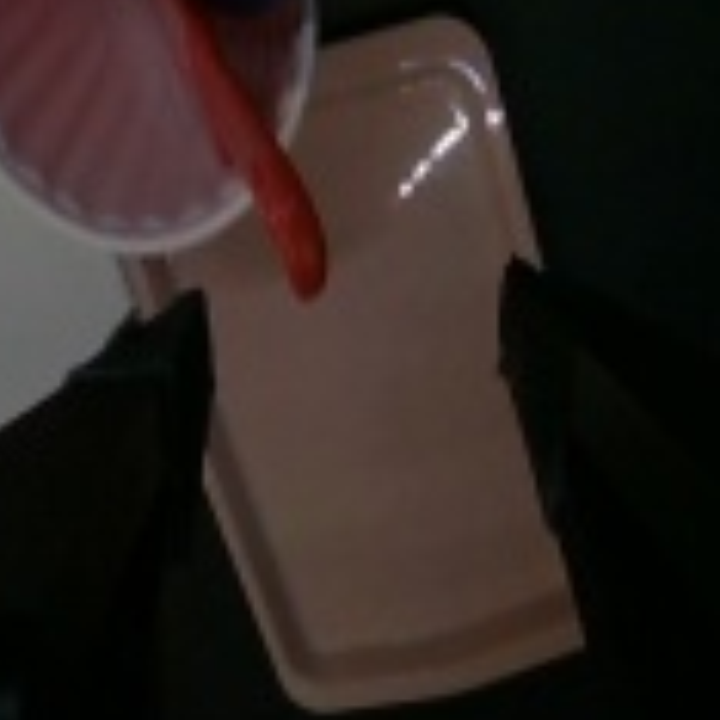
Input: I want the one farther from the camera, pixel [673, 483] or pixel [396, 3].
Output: Pixel [396, 3]
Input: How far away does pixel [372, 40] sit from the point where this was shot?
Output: 316 mm
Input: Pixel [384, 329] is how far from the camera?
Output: 363 mm
